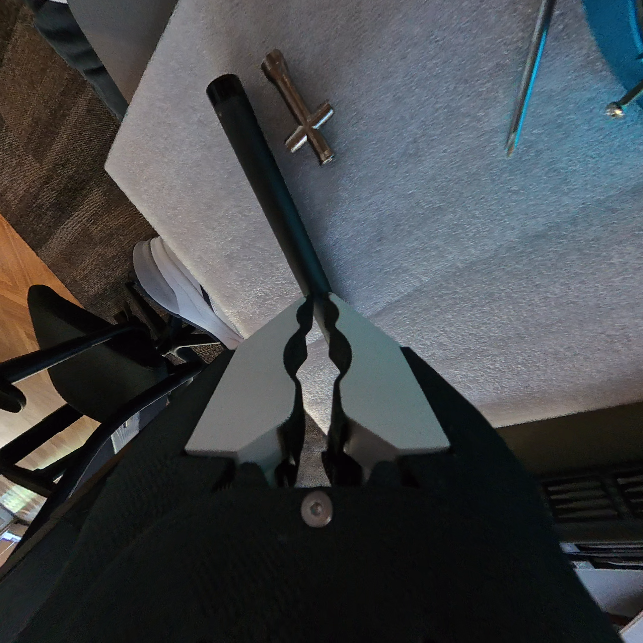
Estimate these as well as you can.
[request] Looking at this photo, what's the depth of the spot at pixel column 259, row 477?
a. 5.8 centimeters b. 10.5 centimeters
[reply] a
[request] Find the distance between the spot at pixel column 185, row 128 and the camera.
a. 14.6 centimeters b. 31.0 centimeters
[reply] a
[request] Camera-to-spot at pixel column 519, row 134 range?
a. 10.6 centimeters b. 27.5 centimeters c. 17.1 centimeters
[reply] a
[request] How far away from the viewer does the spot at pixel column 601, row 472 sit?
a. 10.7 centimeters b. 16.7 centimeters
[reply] b
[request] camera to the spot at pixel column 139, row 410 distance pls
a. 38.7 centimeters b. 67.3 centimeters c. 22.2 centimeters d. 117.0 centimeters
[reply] b
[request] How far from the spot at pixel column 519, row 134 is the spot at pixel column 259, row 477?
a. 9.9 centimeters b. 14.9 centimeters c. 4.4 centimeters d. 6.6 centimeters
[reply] b
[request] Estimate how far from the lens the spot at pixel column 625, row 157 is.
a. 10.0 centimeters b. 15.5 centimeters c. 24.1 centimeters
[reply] a
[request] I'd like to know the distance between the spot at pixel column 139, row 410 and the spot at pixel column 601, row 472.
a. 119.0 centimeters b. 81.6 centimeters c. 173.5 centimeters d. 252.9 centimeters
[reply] b
